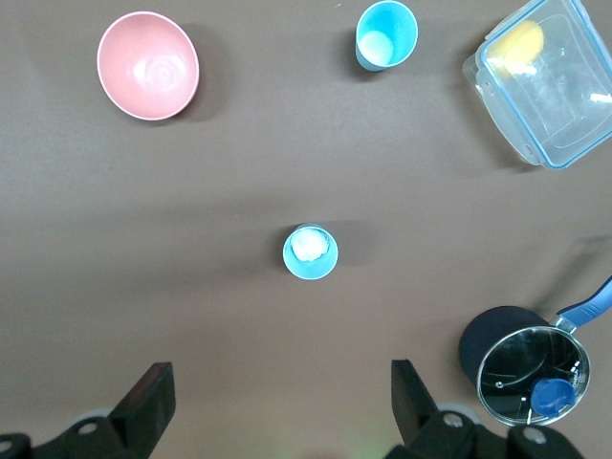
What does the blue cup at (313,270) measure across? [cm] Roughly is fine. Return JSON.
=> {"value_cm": 8}
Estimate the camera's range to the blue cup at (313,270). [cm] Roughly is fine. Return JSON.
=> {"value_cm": 55}
